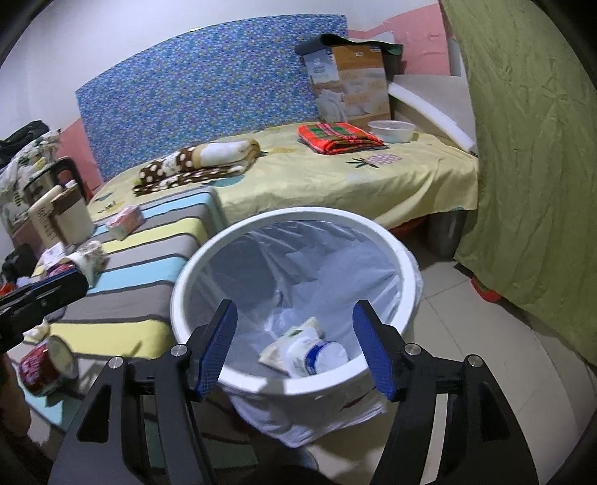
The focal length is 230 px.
Q: Do you have the bin in sight? (Y/N)
A: Y
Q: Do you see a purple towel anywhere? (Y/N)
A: N
Q: Does pixel (x=325, y=303) lie farther from the camera than pixel (x=439, y=219)? (Y/N)
A: N
Q: Where in the image do you see any cup, and how far from the camera (in millimetres)? (Use 'not visible' if it's out of view.)
A: (x=317, y=356), 235mm
